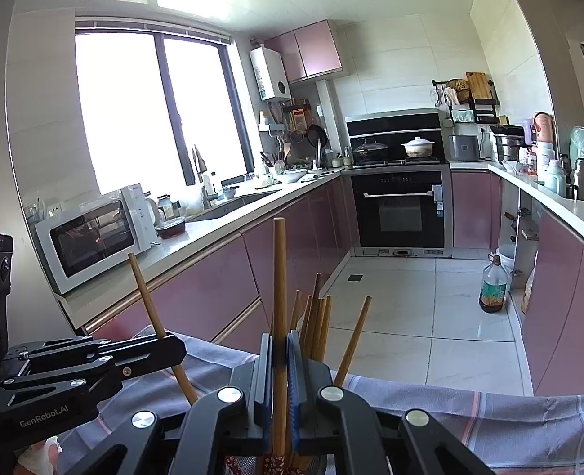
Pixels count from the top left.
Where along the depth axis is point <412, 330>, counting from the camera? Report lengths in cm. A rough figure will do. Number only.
139
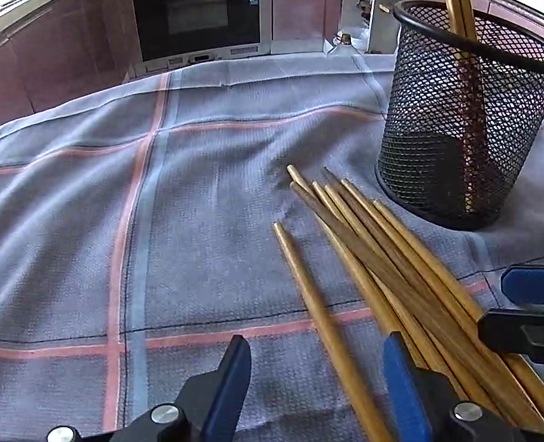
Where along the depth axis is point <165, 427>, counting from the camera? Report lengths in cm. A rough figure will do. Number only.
7
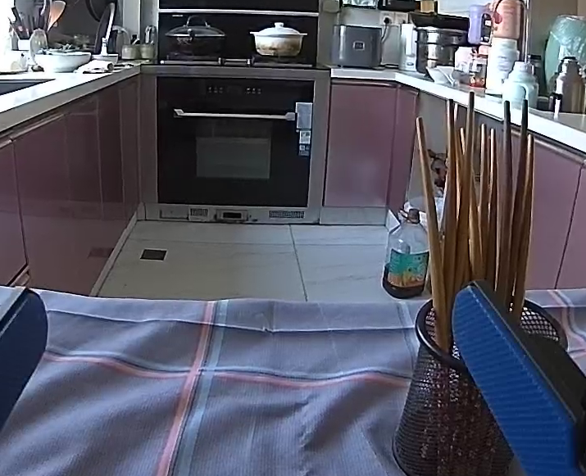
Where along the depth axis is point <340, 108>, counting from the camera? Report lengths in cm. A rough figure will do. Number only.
240
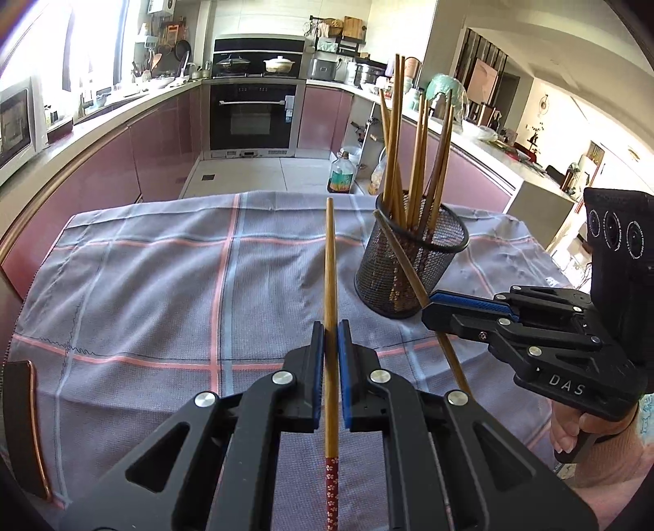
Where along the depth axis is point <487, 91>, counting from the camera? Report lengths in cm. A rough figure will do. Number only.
251
